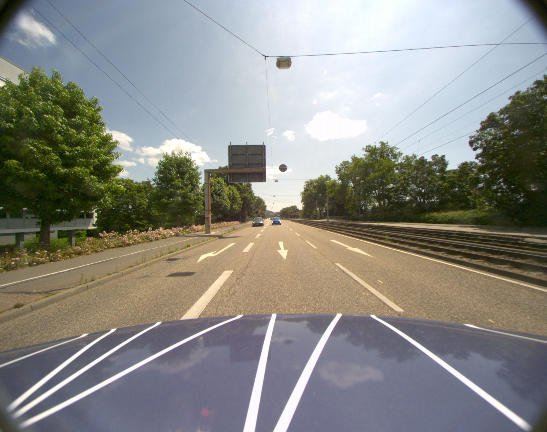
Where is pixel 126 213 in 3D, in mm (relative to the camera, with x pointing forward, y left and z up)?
(29434, 22614, 776)

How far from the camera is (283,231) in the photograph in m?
20.3

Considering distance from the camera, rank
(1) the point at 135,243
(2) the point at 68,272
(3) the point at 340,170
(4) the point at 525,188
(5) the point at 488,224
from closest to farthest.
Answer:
(2) the point at 68,272 < (1) the point at 135,243 < (4) the point at 525,188 < (5) the point at 488,224 < (3) the point at 340,170

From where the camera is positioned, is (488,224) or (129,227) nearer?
(488,224)

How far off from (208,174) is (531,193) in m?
28.7

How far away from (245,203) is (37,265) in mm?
45958

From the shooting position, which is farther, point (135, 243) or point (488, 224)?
point (488, 224)

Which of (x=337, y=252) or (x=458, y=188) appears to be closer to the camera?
(x=337, y=252)

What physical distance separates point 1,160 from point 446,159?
48209mm

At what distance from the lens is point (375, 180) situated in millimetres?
43024

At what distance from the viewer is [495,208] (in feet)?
65.8

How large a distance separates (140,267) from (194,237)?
9025mm

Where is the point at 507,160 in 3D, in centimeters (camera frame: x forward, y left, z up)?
(1619, -1966, 488)

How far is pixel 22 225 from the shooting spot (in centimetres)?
2866

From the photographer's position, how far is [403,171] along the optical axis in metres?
36.5

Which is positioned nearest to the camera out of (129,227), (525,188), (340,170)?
(525,188)

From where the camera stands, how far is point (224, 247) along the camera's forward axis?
11.0 meters

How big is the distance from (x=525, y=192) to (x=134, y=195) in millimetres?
47075

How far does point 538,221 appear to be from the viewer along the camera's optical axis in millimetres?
16667

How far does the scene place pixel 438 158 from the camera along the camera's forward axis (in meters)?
33.9

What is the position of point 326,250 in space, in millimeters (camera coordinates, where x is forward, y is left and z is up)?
(8750, -2391, -1484)

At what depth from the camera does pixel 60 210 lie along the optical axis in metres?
7.79

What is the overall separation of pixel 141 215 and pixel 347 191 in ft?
166
